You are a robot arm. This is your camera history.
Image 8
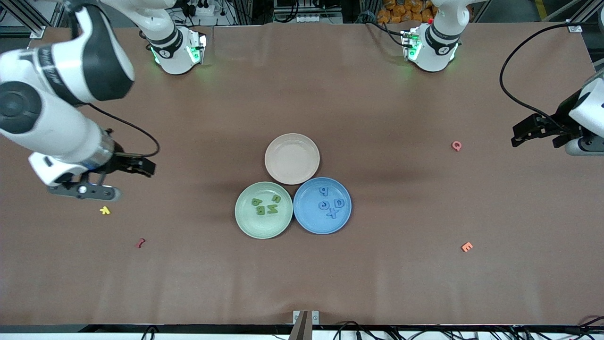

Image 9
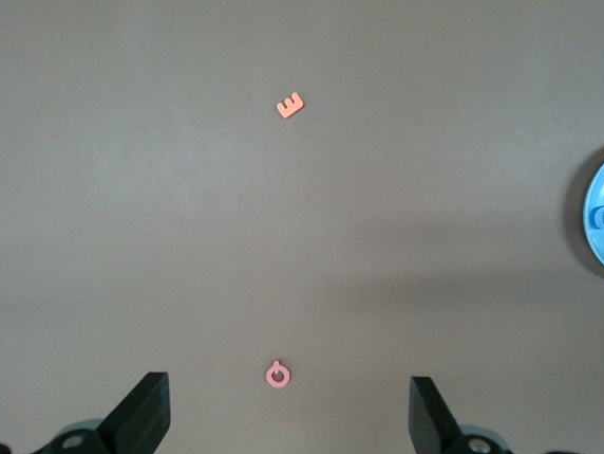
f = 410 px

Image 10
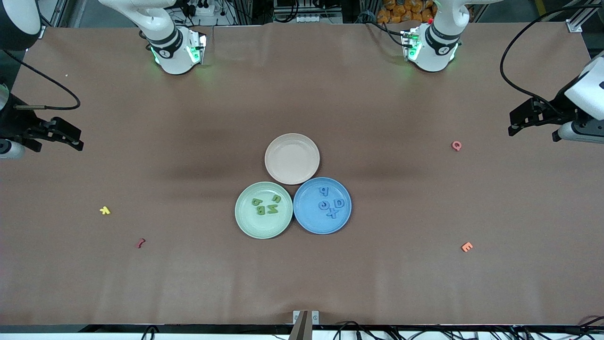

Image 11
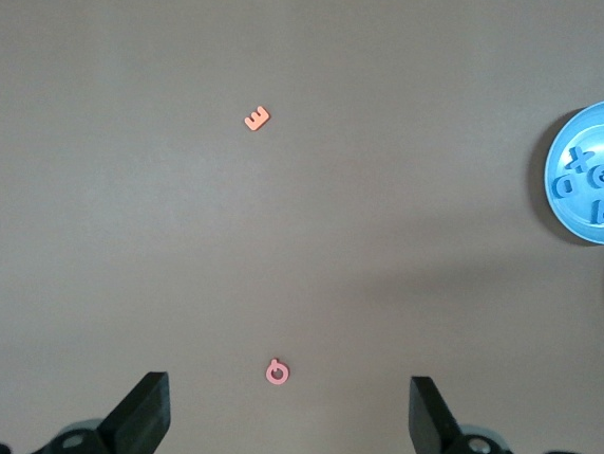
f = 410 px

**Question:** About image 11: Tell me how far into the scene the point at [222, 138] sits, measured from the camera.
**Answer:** 0.589 meters

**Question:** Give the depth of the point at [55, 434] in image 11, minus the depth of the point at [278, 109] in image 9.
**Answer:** 0.084 meters

